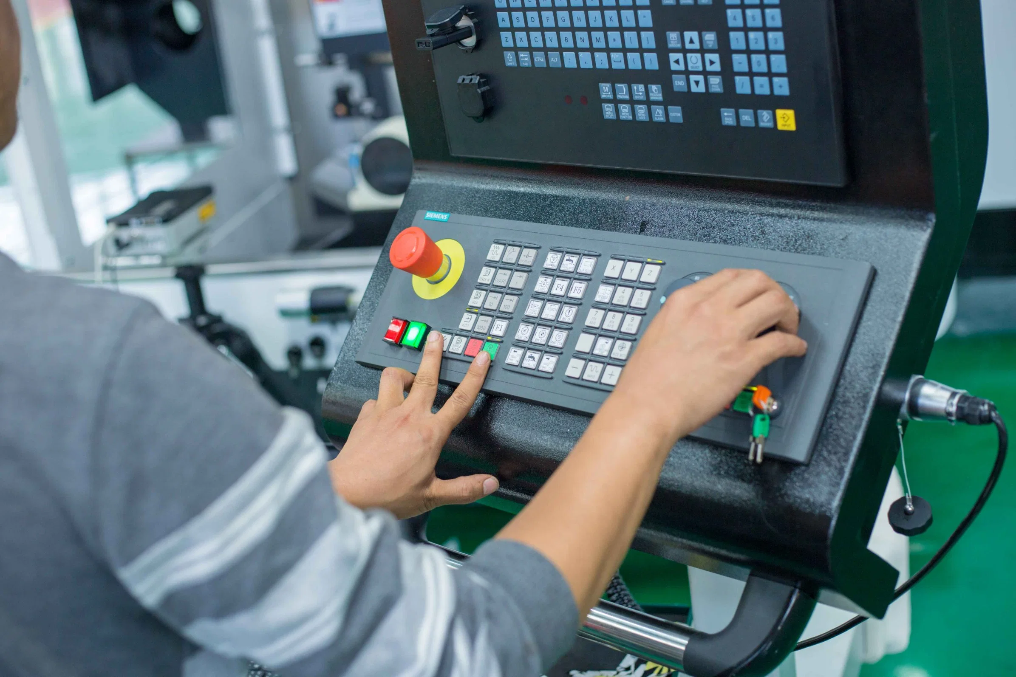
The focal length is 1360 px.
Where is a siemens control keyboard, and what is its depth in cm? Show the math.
Pixel: (592, 313)
Endpoints: (385, 288), (848, 341)
Size in the image = √((848 − 385)² + (341 − 288)²) = 466 px
True size ≈ 44.8 cm
Distance from the camera = focal length × true size / size in the image = 1360 × 44.8 / 466 = 130.7 cm
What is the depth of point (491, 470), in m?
1.33
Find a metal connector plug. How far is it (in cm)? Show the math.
Pixel: (943, 404)
Endpoints: (903, 397), (991, 411)
Size in the image = √((991 − 903)² + (411 − 397)²) = 89 px
True size ≈ 7.9 cm
Distance from the camera = focal length × true size / size in the image = 1360 × 7.9 / 89 = 120.7 cm
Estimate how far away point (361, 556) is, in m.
1.00
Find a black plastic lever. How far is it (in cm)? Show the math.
Pixel: (449, 29)
Endpoints: (417, 40), (474, 21)
Size in the image = √((474 − 417)² + (40 − 21)²) = 60 px
True size ≈ 6.1 cm
Distance from the camera = focal length × true size / size in the image = 1360 × 6.1 / 60 = 138.3 cm
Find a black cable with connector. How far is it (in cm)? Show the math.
Pixel: (952, 411)
Endpoints: (826, 641), (970, 395)
Size in the image = √((970 − 826)² + (641 − 395)²) = 285 px
True size ≈ 25.1 cm
Distance from the camera = focal length × true size / size in the image = 1360 × 25.1 / 285 = 119.8 cm
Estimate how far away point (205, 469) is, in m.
0.96
